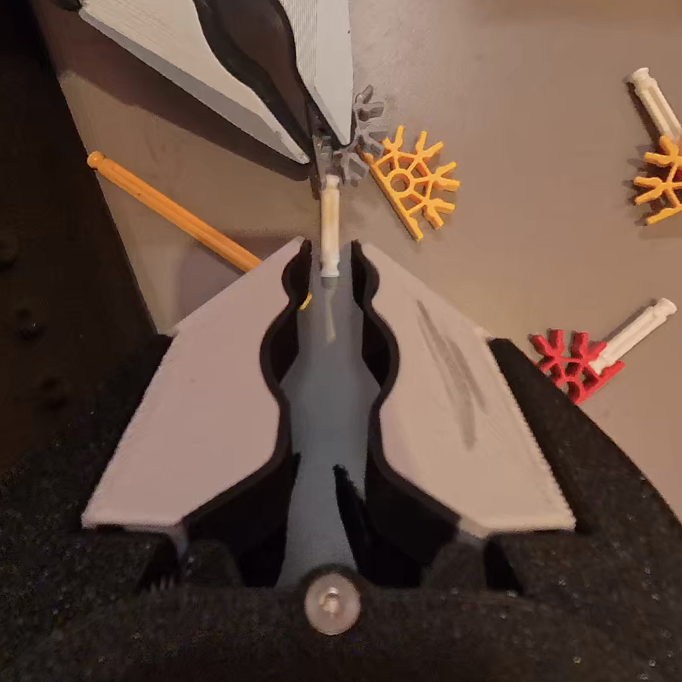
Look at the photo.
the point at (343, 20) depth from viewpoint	4.2 inches
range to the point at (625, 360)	6.2 inches
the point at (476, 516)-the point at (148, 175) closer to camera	the point at (476, 516)
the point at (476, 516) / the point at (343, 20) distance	4.3 inches
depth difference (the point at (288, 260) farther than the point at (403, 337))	0.9 inches
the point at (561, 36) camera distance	6.2 inches
